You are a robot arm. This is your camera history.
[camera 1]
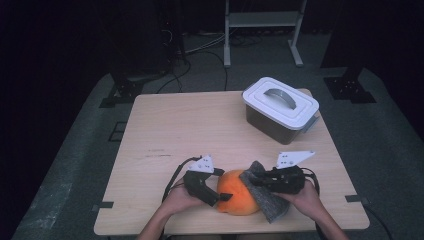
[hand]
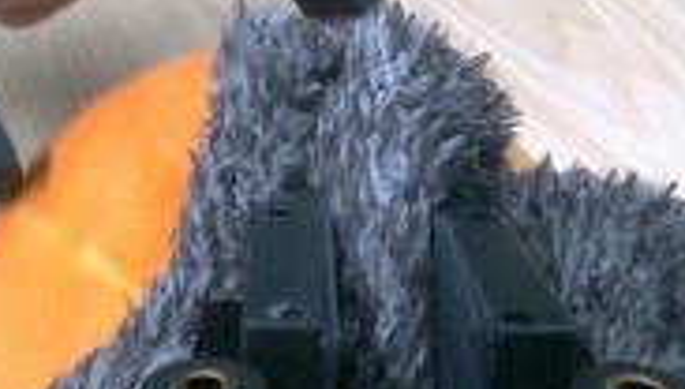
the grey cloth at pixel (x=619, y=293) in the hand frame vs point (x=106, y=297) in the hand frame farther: point (x=106, y=297) in the hand frame
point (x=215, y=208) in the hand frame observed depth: 95 millimetres
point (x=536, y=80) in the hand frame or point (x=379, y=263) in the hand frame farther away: point (x=536, y=80) in the hand frame
